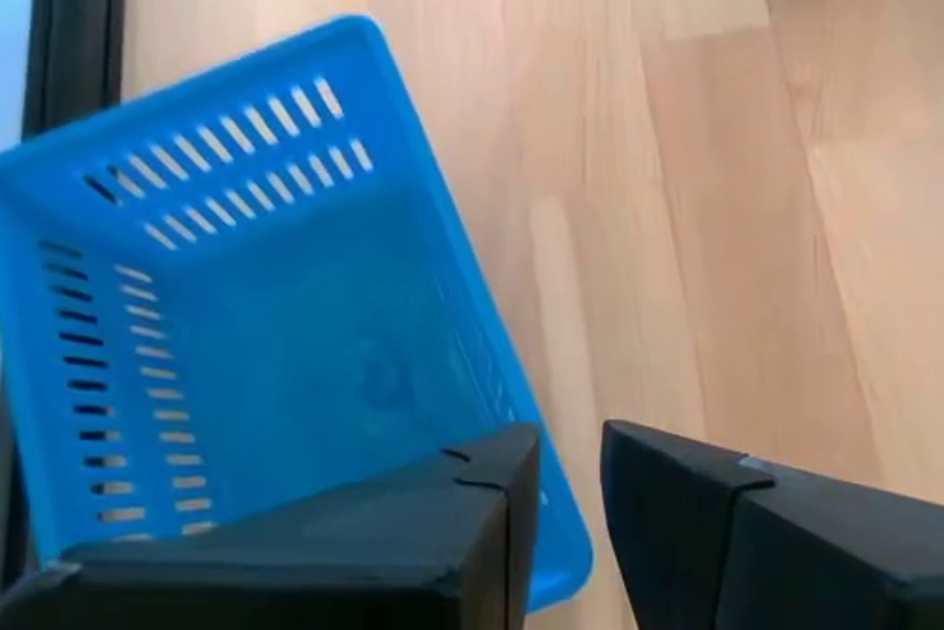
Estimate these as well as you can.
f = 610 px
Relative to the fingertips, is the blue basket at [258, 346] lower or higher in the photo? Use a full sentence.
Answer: In the photo, the blue basket at [258, 346] appears higher than the fingertips.
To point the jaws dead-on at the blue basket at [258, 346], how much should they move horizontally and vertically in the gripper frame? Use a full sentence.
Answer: The gripper should go 10.9 cm to the left and 2.5 cm down.
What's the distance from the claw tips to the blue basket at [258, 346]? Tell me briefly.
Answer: 16.3 cm.
